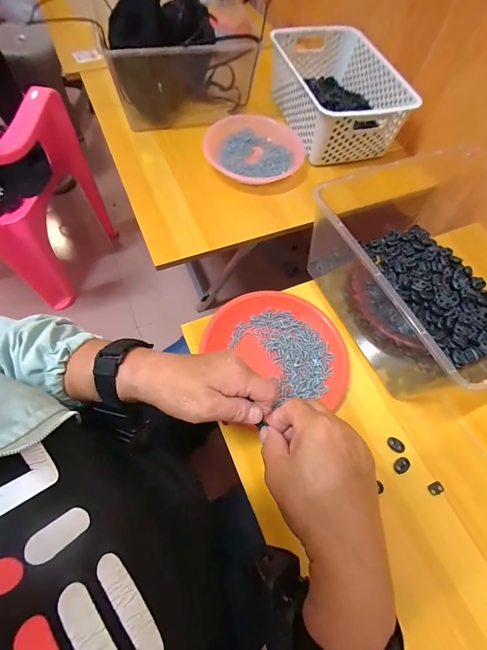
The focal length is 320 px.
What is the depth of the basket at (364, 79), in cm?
66.5
